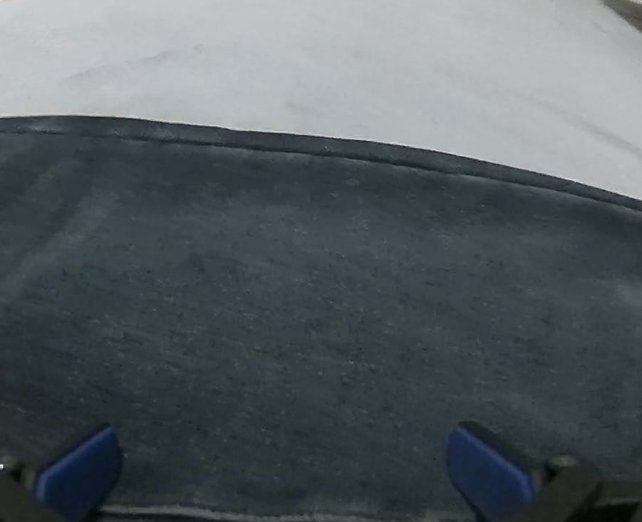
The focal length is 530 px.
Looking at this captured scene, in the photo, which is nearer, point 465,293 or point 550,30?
point 465,293

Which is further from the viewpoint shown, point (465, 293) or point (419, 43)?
point (419, 43)

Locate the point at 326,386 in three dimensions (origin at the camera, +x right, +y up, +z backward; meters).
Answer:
(0.002, -0.037, -0.156)

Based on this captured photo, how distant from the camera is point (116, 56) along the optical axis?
0.408m

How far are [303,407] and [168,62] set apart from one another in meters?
0.333

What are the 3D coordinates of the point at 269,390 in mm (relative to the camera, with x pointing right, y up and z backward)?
(-15, -38, -153)

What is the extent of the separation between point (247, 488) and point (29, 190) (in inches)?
7.15

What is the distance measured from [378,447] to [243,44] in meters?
0.374

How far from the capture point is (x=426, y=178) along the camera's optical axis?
22.9 centimetres

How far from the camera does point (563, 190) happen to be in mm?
229

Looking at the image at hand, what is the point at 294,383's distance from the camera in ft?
0.514

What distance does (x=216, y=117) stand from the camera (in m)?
0.313

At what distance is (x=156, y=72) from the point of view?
0.374 metres

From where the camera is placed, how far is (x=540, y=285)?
194 mm

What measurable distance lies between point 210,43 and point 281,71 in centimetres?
9.7

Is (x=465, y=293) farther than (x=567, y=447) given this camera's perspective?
Yes

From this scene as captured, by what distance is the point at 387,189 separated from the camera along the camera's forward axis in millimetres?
221

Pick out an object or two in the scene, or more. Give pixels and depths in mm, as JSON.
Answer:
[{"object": "bed", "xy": [273, 43], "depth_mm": 425}]
